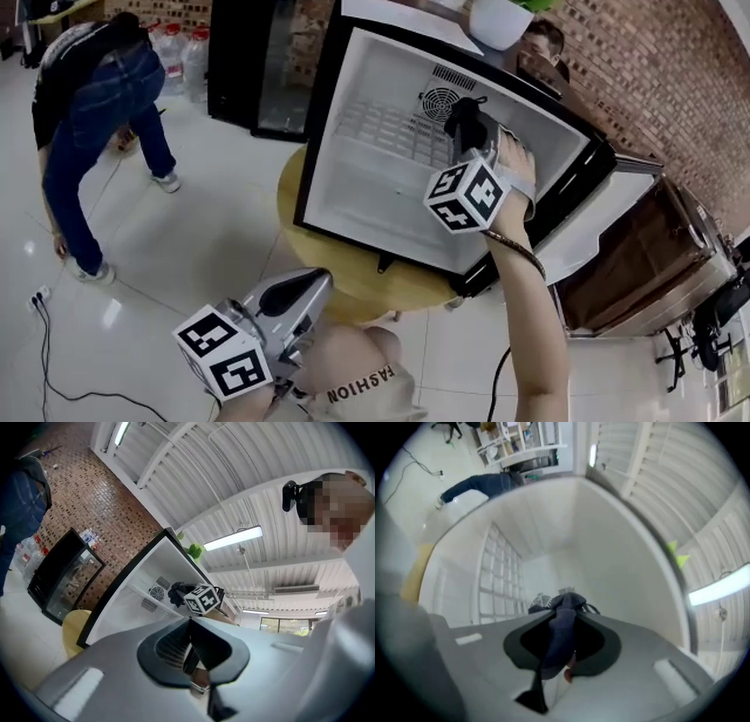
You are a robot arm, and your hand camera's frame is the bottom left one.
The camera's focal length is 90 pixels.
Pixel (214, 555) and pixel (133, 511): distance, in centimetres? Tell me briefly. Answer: From pixel (214, 555) to pixel (133, 511) it is 239cm.
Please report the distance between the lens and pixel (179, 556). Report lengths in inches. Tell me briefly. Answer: In this image, the depth of pixel (179, 556) is roughly 15in.
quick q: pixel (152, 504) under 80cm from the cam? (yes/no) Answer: no
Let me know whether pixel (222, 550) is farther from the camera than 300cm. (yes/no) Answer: no
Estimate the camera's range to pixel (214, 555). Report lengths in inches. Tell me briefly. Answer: Pixel (214, 555) has a depth from the camera of 106in.
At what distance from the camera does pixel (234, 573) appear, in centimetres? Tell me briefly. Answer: In this image, the depth of pixel (234, 573) is roughly 281cm.
